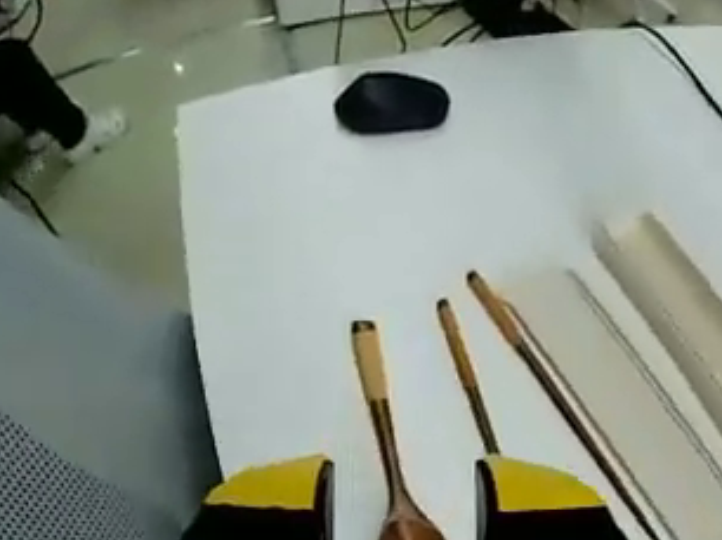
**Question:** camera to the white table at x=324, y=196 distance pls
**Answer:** ~0.383 m

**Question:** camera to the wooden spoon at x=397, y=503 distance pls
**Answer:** ~0.255 m

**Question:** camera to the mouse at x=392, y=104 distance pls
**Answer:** ~0.411 m

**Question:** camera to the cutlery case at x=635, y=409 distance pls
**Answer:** ~0.273 m

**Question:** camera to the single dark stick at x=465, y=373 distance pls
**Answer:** ~0.296 m

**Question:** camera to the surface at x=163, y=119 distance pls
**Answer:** ~1.640 m

